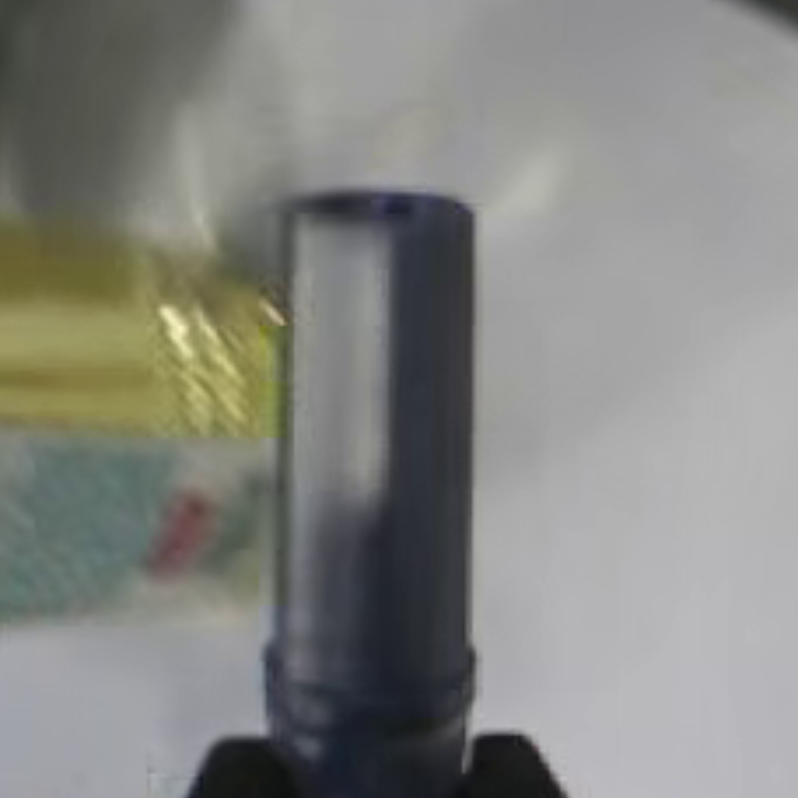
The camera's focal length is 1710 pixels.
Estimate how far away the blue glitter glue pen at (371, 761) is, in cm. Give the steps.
Physical size ≈ 1.1 cm
Edges: (285, 761), (463, 761)
Apparent size = 463 - 285 = 178 px
Distance = focal length · physical size / apparent size = 1710 · 1.1 / 178 = 10.6 cm
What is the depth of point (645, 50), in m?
0.294
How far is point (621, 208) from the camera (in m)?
0.298
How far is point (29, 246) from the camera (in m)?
0.301
